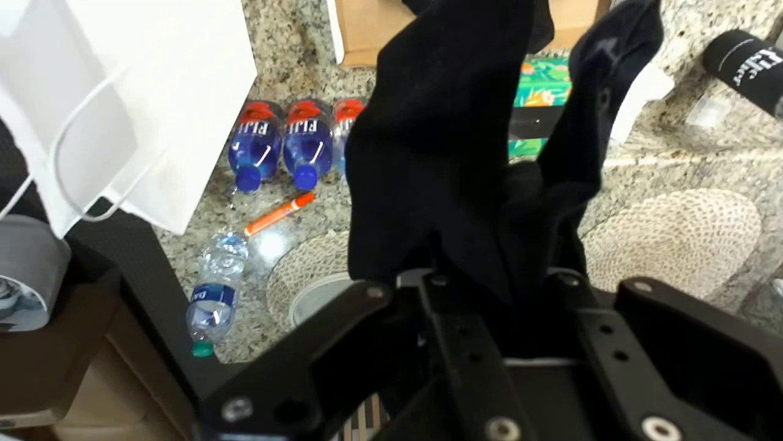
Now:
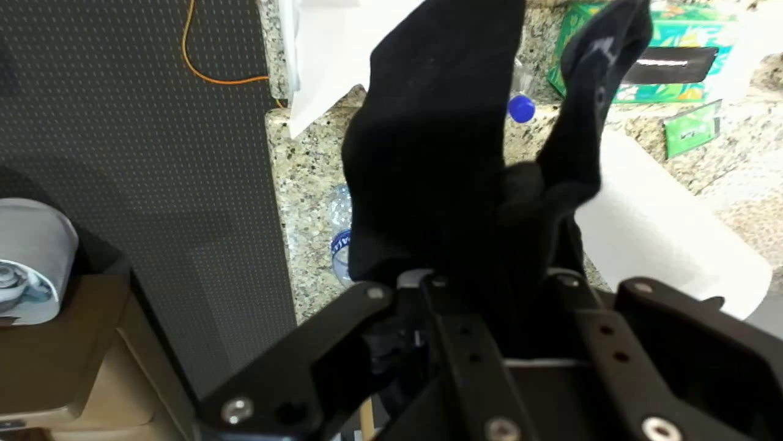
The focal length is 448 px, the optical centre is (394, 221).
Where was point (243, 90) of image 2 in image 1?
hidden
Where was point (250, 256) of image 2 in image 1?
hidden
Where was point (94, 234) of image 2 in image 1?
[85, 246]
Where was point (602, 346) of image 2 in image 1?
on the gripper
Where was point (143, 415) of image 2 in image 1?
[135, 414]
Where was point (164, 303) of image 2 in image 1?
[156, 309]
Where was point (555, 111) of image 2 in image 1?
hidden
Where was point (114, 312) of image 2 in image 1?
[103, 319]
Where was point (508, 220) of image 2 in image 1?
moved
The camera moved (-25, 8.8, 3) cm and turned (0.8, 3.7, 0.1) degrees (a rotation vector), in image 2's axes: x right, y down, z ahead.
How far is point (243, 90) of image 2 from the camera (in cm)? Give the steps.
In image 1: hidden, so can't triangulate
Estimated depth: about 153.5 cm
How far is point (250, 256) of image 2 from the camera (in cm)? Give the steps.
In image 1: hidden, so can't triangulate
Estimated depth: about 205.7 cm
